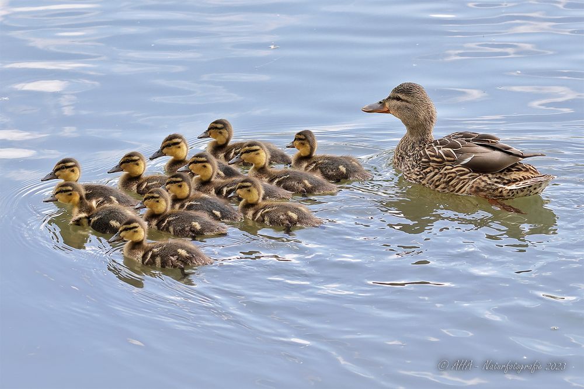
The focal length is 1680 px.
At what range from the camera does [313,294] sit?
32.3 ft

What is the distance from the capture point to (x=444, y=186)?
13453 millimetres

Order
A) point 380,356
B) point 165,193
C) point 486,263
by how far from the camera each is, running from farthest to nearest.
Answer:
point 165,193 > point 486,263 > point 380,356

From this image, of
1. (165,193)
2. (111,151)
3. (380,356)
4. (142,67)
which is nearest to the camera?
(380,356)

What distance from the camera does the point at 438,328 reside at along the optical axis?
29.9ft

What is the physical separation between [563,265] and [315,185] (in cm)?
323

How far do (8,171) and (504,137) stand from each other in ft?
14.3

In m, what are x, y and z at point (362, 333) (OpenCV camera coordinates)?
(0.38, 0.75, 9.04)

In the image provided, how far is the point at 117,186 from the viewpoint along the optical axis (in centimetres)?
1414

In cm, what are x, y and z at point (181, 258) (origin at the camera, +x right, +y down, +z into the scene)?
(-70, 41, 1068)

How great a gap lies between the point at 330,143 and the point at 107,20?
603 centimetres

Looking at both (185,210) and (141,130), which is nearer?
(185,210)

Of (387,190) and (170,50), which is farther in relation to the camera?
(170,50)

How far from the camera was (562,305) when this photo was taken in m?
9.48

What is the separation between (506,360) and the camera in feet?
28.1

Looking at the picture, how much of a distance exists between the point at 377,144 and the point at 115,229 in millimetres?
4163

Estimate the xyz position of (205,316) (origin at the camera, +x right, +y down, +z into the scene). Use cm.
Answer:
(-49, 69, 948)

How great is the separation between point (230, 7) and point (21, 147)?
265 inches

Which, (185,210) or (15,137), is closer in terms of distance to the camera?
(185,210)

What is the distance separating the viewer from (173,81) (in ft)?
57.8

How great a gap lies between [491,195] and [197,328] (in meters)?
4.21

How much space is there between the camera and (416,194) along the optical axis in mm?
13469

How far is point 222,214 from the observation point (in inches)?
488
